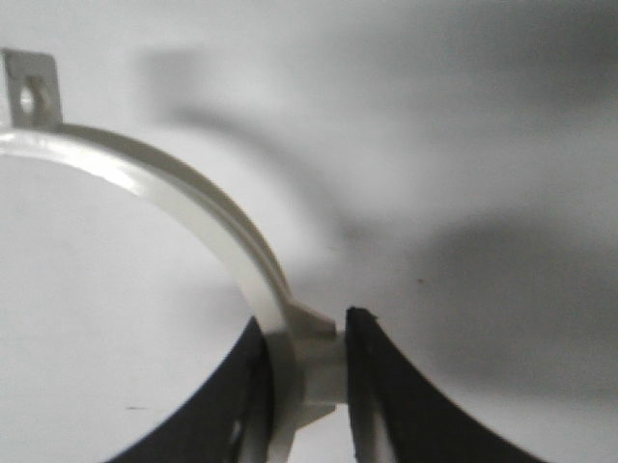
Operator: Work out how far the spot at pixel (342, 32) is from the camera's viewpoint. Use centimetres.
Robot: 13.5 cm
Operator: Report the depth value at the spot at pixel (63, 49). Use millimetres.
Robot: 146 mm
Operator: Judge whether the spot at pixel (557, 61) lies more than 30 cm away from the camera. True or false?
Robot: false
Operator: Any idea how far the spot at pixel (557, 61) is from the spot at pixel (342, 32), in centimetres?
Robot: 5.9 cm
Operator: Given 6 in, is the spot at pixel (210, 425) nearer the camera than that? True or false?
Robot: true
